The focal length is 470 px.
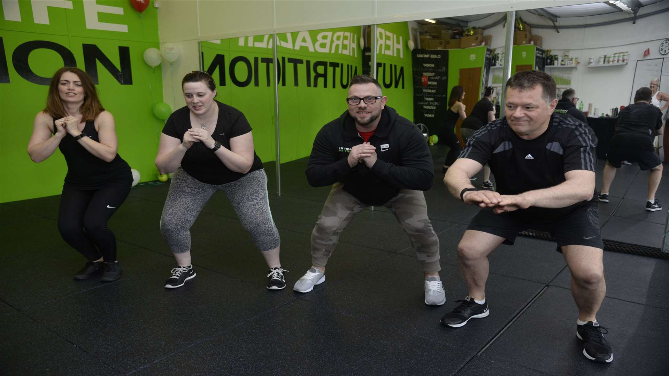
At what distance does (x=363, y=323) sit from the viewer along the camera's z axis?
8.04ft

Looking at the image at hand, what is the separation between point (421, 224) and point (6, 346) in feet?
7.01

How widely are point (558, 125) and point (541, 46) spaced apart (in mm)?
2083

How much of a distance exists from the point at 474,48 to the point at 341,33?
147 centimetres

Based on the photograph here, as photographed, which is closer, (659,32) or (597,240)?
(597,240)

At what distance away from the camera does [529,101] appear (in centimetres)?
205

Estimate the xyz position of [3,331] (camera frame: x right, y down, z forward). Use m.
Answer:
(-1.66, 0.72, 2.35)

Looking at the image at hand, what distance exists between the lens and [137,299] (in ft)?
9.03

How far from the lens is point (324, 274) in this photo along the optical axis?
3.09 meters

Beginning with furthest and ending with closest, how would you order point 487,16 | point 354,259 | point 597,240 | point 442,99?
1. point 442,99
2. point 487,16
3. point 354,259
4. point 597,240

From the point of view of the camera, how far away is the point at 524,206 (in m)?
1.92

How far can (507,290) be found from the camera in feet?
9.26

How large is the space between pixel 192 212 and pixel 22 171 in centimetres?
358

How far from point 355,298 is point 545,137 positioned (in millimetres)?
1366

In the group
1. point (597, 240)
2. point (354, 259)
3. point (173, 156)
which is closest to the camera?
point (597, 240)

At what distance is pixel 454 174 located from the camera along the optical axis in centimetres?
221

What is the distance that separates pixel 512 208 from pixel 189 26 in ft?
16.9

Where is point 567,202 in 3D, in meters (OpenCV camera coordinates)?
(0.99, 0.06, 1.98)

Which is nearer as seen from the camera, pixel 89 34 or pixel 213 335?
pixel 213 335

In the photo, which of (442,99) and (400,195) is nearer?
(400,195)

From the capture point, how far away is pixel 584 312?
7.16 ft

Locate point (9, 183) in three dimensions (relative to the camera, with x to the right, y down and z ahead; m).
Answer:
(-3.57, -0.05, 5.13)

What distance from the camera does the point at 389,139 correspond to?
2.52 meters
